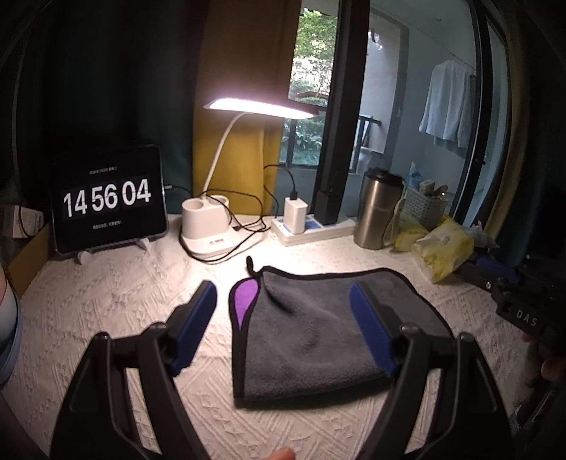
Prompt: Does the gap between the lens and the power strip at (311, 226) exceed 20 centimetres?
Response: Yes

Prompt: Does the gap between the lens and the grey towel at (318, 329) exceed 50 centimetres?
Response: No

Prompt: Does the gap between the lens and the tablet clock at (108, 203) exceed 24 centimetres?
Response: Yes

Prompt: Does the gap between the lens and the spot at pixel (302, 272) exceed 27 centimetres?
Response: Yes

Prompt: Does the gap between the lens and the lit desk lamp at (209, 230) exceed 30 centimetres?
Response: Yes

Prompt: Does the gap between the lens and the spot at pixel (108, 223) exceed 20 centimetres?
Response: Yes

Prompt: I want the one farther from the camera, the spot at pixel (358, 285) or the spot at pixel (440, 92).
Response: spot at pixel (440, 92)

Prompt: is the spot at pixel (208, 299) further away than 7 centimetres from cam
Response: Yes

